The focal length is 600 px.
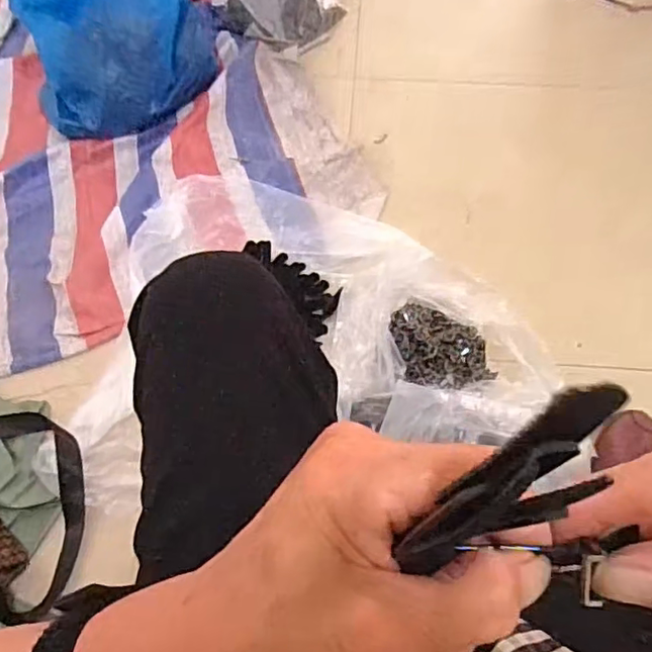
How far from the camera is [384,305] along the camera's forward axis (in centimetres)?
89.1

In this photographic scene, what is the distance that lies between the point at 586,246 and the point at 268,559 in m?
1.100

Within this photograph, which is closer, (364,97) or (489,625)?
(489,625)

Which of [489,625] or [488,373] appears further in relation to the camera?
[488,373]

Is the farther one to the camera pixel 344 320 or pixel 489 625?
pixel 344 320

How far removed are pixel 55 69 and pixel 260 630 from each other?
1188 millimetres

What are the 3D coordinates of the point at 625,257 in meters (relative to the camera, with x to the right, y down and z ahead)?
(0.526, -0.112, 1.088)

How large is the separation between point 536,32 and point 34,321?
1.100 metres

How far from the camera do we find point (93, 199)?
110.6 centimetres

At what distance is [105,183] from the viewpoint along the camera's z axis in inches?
44.58

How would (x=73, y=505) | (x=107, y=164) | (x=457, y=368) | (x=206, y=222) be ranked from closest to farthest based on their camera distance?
1. (x=73, y=505)
2. (x=457, y=368)
3. (x=206, y=222)
4. (x=107, y=164)

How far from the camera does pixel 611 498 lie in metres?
0.160

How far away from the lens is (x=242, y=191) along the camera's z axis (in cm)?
109.8

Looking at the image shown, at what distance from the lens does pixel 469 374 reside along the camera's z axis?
915 mm

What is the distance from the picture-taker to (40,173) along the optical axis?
3.682 feet

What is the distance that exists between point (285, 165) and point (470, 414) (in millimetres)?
593

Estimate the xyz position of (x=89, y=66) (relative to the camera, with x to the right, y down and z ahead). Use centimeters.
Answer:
(-40.0, -42.8, 108.1)

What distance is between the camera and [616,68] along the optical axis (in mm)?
1204

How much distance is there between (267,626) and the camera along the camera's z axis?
0.148m

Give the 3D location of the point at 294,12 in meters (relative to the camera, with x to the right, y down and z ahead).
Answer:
(-0.062, -0.602, 1.274)

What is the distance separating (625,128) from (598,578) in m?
1.191

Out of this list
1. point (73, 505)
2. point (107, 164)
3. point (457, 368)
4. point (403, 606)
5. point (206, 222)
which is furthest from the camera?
point (107, 164)

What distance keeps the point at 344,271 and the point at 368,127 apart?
0.360 m
